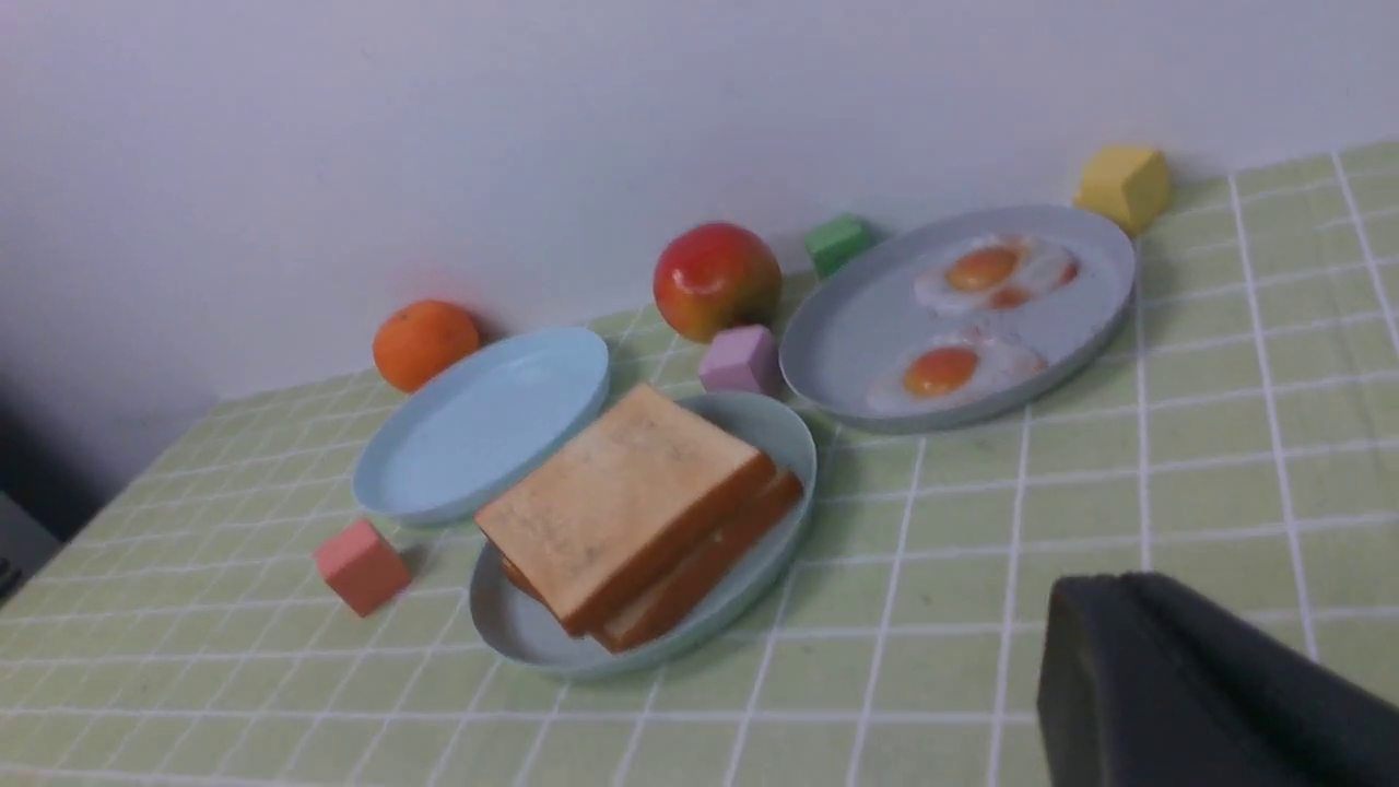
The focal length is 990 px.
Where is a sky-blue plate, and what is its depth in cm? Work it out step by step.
Position in the image: (503, 408)
Edges: (367, 509), (600, 337)
Apparent span = √((600 − 367)² + (509 − 337)²) = 290 px
Actual span ≈ 18.7 cm
Distance = focal length × actual span ÷ apparent span = 990 × 18.7 ÷ 290 = 63.8 cm
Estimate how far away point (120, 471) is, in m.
1.118
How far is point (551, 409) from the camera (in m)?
0.654
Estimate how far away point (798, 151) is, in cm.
61.1
